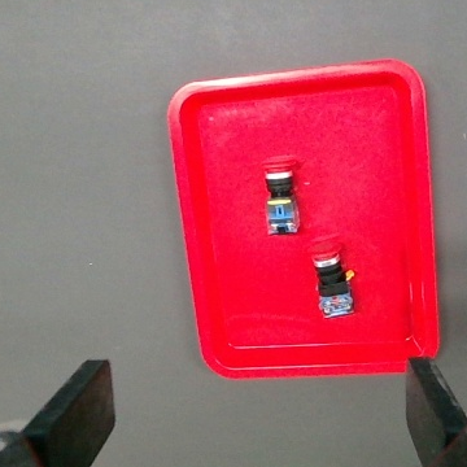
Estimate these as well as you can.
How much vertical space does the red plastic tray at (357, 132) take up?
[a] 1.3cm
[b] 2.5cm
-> b
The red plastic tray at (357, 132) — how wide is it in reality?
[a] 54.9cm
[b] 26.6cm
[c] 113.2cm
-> b
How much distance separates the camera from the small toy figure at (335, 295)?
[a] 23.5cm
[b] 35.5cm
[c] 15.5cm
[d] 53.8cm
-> d
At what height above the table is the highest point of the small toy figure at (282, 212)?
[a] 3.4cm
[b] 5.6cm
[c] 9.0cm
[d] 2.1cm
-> a
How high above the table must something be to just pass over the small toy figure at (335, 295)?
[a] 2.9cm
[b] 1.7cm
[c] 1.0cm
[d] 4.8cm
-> a
